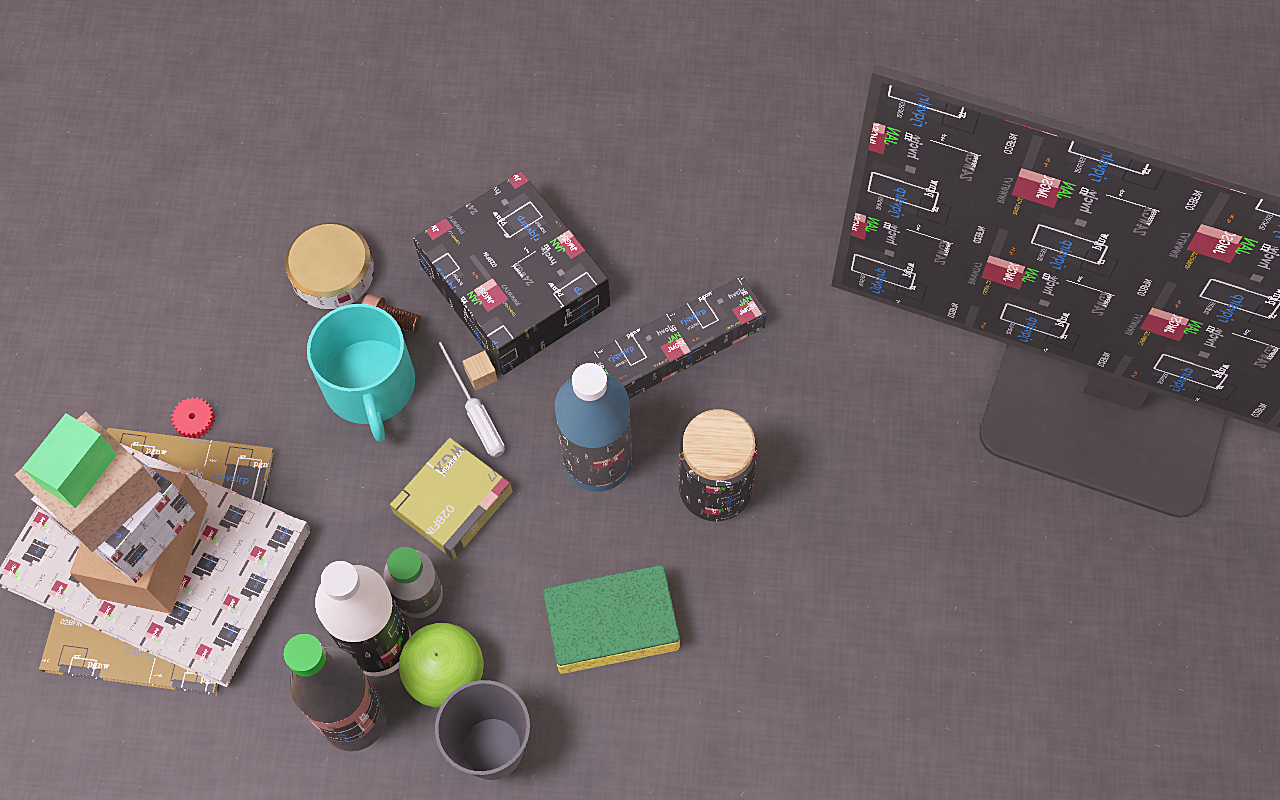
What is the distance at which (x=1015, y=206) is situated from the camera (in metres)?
1.371

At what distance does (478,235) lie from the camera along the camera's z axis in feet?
5.427

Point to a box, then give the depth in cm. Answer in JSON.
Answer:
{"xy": [513, 272], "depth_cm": 163.7}

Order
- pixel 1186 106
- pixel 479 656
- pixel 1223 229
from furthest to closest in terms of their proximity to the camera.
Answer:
pixel 1186 106, pixel 479 656, pixel 1223 229

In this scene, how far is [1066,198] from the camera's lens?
4.378 ft

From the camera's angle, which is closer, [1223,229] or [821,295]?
[1223,229]

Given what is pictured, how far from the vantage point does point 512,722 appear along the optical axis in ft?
4.938

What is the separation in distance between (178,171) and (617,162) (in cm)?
46.1

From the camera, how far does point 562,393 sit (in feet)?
4.900

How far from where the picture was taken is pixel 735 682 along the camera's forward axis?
153.3 centimetres

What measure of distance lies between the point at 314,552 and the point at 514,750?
0.272 meters

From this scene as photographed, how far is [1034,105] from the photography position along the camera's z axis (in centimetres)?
177.6

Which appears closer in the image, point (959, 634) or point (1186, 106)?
point (959, 634)

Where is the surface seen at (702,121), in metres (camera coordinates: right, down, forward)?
(0.066, -0.295, 1.774)

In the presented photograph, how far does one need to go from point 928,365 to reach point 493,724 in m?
0.549

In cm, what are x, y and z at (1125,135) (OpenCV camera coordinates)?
(51.0, -27.8, 175.9)

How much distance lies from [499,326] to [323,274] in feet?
0.642

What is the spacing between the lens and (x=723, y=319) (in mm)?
1639
